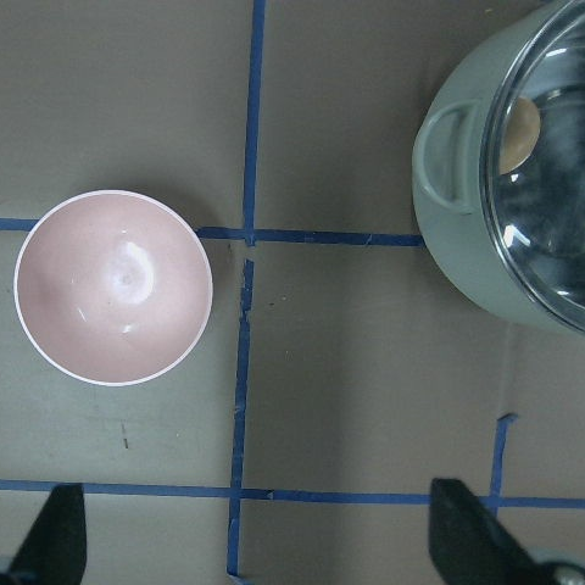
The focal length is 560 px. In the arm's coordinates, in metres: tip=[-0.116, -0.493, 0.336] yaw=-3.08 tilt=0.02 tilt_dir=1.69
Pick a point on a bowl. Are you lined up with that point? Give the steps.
Bowl: at (115, 289)
Spot straight below the gripper: (223, 310)
Error right in the image ≈ -0.094 m
Error up in the image ≈ 0.020 m
Image right, in the arm's axes = (cos(yaw), sin(yaw)) = (cos(-3.08), sin(-3.08)) = (-0.998, -0.062)
Image up, in the arm's axes = (-sin(yaw), cos(yaw)) = (0.062, -0.998)
Move = error right × image right + error up × image up = -0.094 × (-0.998, -0.062) + 0.020 × (0.062, -0.998) = (0.095, -0.014) m
Target = tip + move = (-0.116, -0.493) + (0.095, -0.014) = (-0.021, -0.507) m
Distance to move = √(0.095² + (-0.014)²) = 0.096 m
Lined up (within 0.02 m)? 0.096 ≥ 0.02, so no
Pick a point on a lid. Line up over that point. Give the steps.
Lid: at (540, 137)
Spot straight below the gripper: (223, 310)
Error right in the image ≈ 0.250 m
Error up in the image ≈ 0.141 m
Image right, in the arm's axes = (cos(yaw), sin(yaw)) = (cos(-3.08), sin(-3.08)) = (-0.998, -0.062)
Image up, in the arm's axes = (-sin(yaw), cos(yaw)) = (0.062, -0.998)
Move = error right × image right + error up × image up = 0.250 × (-0.998, -0.062) + 0.141 × (0.062, -0.998) = (-0.241, -0.156) m
Target = tip + move = (-0.116, -0.493) + (-0.241, -0.156) = (-0.357, -0.649) m
Distance to move = √((-0.241)² + (-0.156)²) = 0.287 m
Lined up before moving (within 0.02 m)? 0.287 ≥ 0.02, so no
